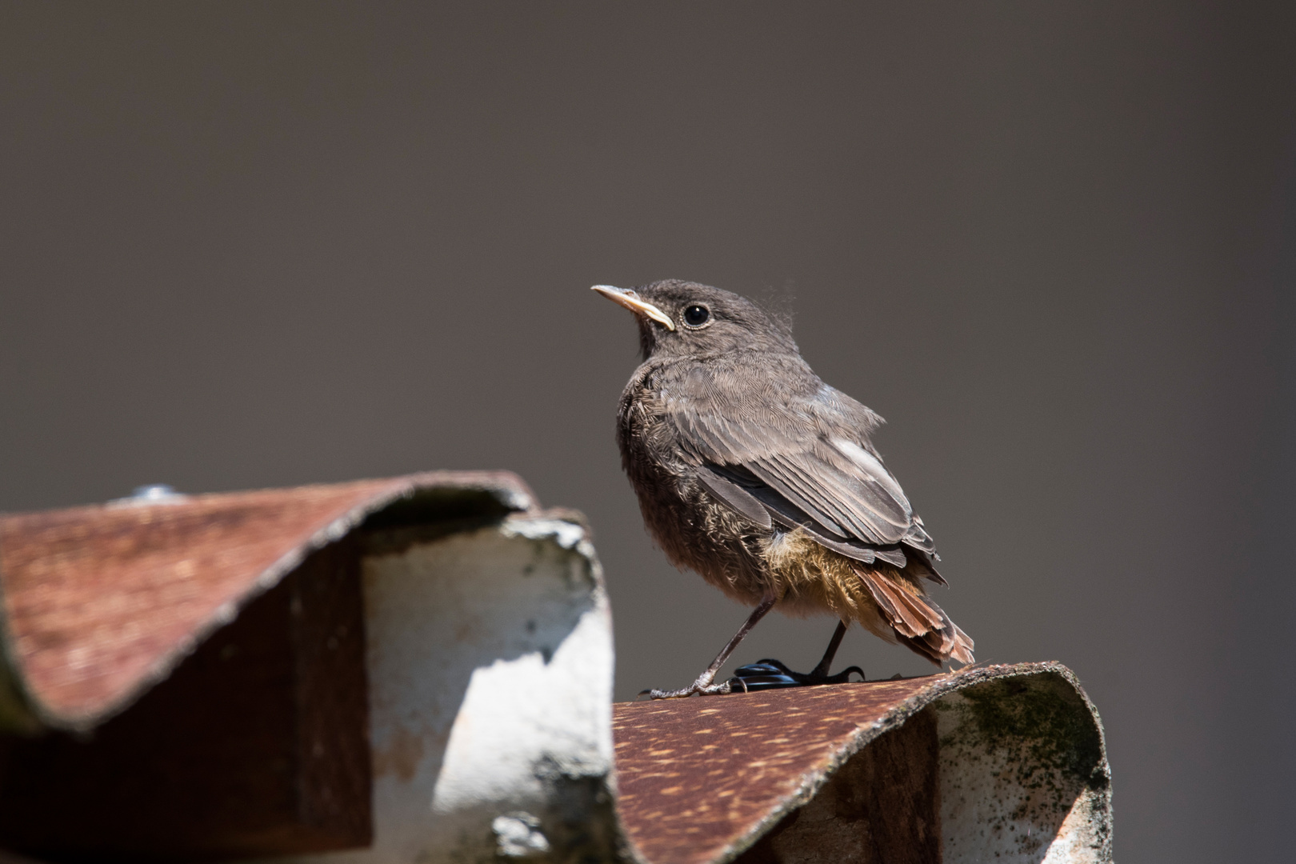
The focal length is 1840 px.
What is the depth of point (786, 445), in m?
0.366
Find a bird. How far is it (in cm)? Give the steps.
Position in the image: (771, 478)
Edge pixels: (620, 288), (938, 665)
Span in the image = sqrt((938 - 620)^2 + (665 - 288)^2) = 493 px
True span: about 9.8 cm
Depth = focal length * true span / span in the image = 1840 * 9.8 / 493 = 36.6 cm
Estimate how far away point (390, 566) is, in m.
0.210
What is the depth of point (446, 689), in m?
0.209
